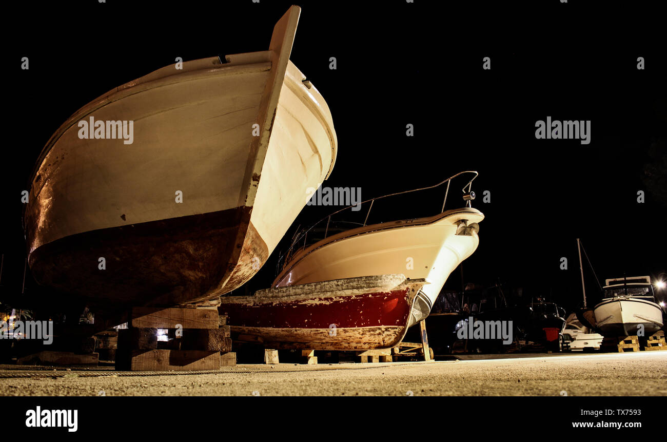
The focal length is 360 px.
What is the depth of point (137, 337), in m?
3.170
